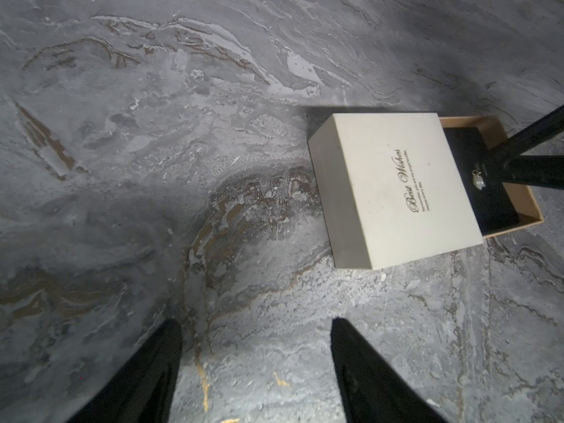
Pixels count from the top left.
In terms of distance to the camera, between the point at (x=496, y=324) and the point at (x=20, y=324) the larger belongs to the point at (x=496, y=324).
The point at (x=158, y=179) appears at a camera distance of 13.9 centimeters.
The depth of the point at (x=480, y=270) minus the depth of the point at (x=164, y=145) comes out to 7.4 centimeters.
The distance from the camera to the point at (x=138, y=209) is 13.1 centimeters.
The point at (x=480, y=270) lies at a distance from the point at (x=138, y=209) of about 26.7 centimeters.
The distance between the lens and the point at (x=31, y=326) is 10.5 centimeters.
